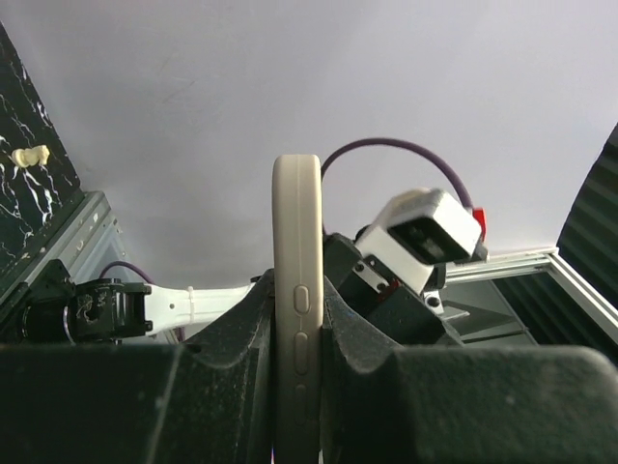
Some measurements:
<question>Ranking the spot at pixel <360, 57> and the spot at pixel <20, 208> by distance from the camera, which comes out farther?</question>
<answer>spot at pixel <360, 57></answer>
<question>What's the as-the-crow-flies distance from the spot at pixel <257, 130> to the spot at pixel <333, 314> in cm? Leave out the unit.</question>
<answer>57.9</answer>
<question>The spot at pixel <222, 298> and the spot at pixel <257, 130>: how much farther off is the second one in cm? Leave out the unit.</question>
<answer>8.6</answer>
<question>What's the camera's distance to the spot at pixel <104, 217> in cm? Leave out the unit.</question>
<answer>70.7</answer>
<question>The spot at pixel <266, 49>: how much farther than the spot at pixel <333, 314> in cm? Leave out the unit.</question>
<answer>46.3</answer>
<question>Q: distance between the spot at pixel <104, 217> and the spot at pixel <266, 49> in cm? Leave out the unit.</question>
<answer>42.6</answer>
<question>Distance of the spot at pixel <360, 57> relative to the spot at pixel <222, 298> in cm? Leave out the unit.</question>
<answer>41.7</answer>
